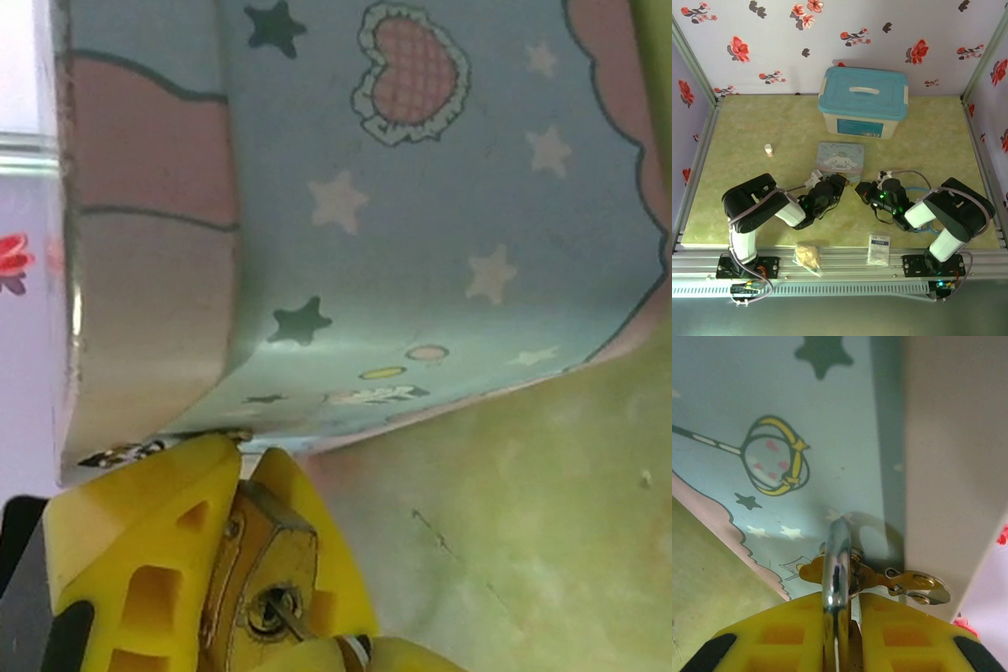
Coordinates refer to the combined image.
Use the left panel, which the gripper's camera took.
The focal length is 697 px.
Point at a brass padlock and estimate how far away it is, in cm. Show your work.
Pixel: (277, 560)
Edge pixels: (210, 585), (312, 596)
Span in the image = √((312 - 210)² + (596 - 585)²) = 103 px
Physical span ≈ 1.7 cm
Depth = focal length × physical span / span in the image = 697 × 1.7 / 103 = 11.5 cm
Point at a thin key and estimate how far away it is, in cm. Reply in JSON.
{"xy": [287, 614], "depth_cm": 11.4}
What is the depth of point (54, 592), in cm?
10.8
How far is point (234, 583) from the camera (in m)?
0.113
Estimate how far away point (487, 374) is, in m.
0.100
